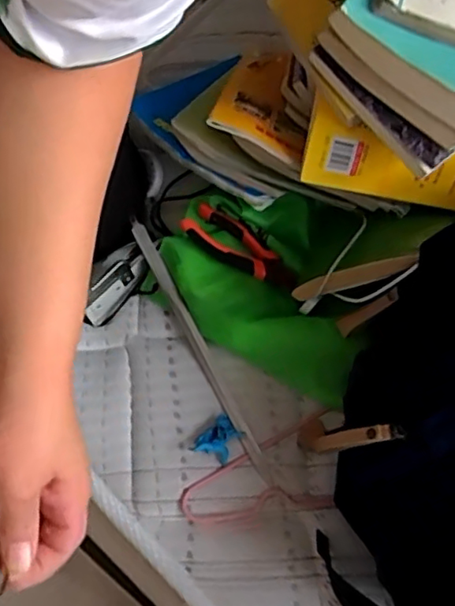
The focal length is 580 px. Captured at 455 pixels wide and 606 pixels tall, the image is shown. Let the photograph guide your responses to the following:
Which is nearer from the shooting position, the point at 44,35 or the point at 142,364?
the point at 44,35

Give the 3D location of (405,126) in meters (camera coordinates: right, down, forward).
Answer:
(0.147, -0.147, 0.469)

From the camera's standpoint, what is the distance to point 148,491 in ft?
1.88

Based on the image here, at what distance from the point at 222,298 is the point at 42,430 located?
0.32 metres

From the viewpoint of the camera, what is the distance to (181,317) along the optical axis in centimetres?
63.2

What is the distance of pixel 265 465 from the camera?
0.58 m

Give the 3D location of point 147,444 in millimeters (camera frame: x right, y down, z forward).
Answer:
(-78, 136, 588)

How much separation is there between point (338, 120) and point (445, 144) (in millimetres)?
100

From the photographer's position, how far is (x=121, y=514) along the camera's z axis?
1.888ft

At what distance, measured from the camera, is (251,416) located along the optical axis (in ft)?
1.95

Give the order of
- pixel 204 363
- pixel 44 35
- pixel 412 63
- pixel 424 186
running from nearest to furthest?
pixel 44 35 < pixel 412 63 < pixel 424 186 < pixel 204 363

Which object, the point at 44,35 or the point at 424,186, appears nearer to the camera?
the point at 44,35

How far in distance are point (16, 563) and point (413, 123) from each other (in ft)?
1.36

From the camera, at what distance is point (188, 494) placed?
570 mm

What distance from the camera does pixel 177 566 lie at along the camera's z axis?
22.01 inches

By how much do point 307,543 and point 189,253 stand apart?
30.5 centimetres

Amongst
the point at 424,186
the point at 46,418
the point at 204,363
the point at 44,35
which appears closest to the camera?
the point at 44,35

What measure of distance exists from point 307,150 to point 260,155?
0.05 metres

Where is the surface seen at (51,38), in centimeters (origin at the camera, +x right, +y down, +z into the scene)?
(-8.7, -13.1, 27.7)

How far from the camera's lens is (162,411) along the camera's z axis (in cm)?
59.8

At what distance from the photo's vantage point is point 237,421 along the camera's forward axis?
0.59 meters

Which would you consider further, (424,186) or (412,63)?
(424,186)

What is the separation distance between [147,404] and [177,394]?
0.106ft
